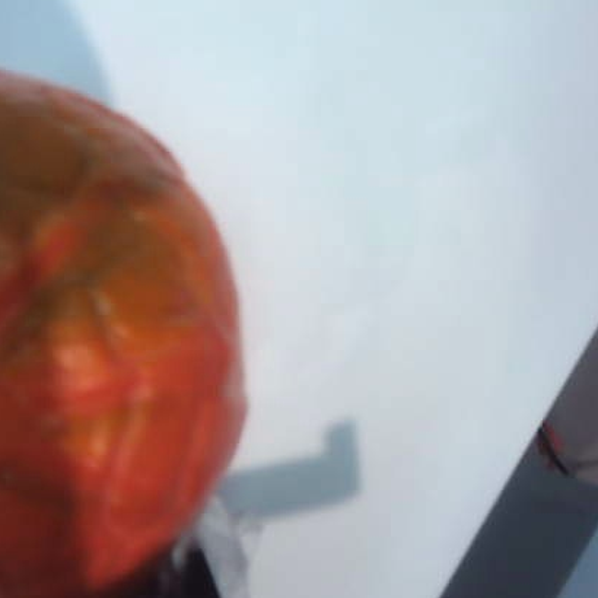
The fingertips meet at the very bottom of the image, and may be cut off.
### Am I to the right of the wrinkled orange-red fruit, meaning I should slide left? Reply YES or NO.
YES.

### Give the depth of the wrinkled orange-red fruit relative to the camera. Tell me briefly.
Depth: 0.074m.

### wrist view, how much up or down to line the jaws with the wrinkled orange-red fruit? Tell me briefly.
0.034m up relative to the gripper axis.

